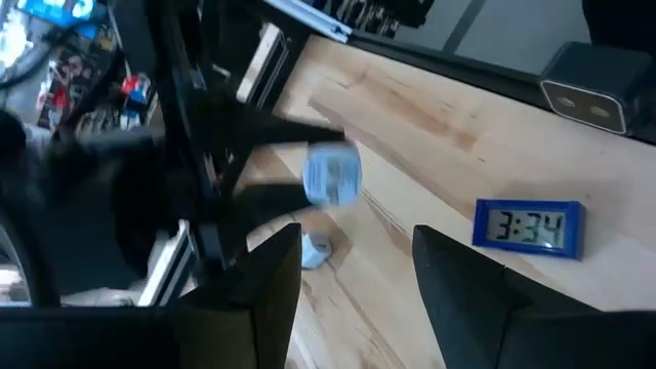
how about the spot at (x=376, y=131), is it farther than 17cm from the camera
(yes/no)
Yes.
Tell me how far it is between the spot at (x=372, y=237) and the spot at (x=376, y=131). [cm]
11.5cm.
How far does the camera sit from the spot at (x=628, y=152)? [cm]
19.3cm.
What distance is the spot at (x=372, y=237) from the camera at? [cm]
32.6cm.
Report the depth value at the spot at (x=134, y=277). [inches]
6.0in.
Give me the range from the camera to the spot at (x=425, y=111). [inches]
12.4in.
